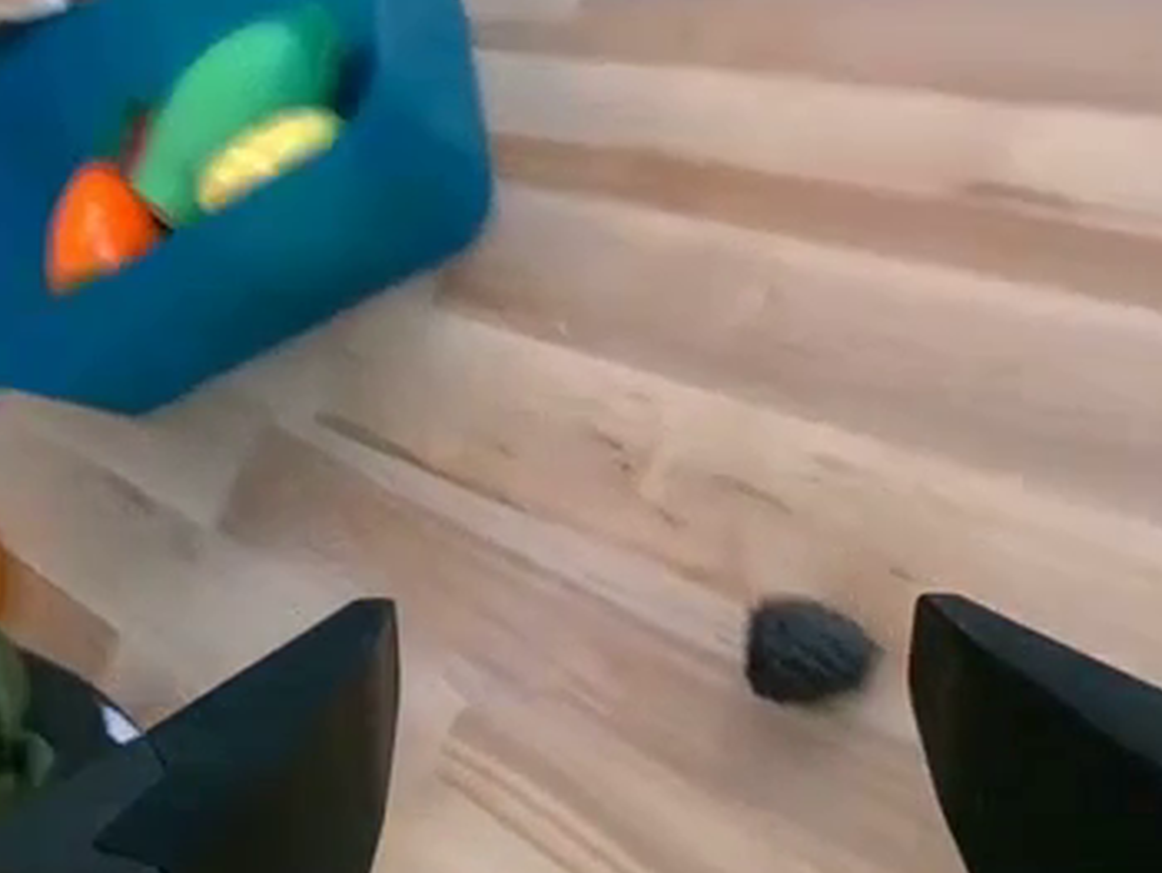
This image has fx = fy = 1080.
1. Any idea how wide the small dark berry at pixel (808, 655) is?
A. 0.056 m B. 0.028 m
B
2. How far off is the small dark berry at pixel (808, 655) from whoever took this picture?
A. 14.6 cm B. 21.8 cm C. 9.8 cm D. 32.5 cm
B
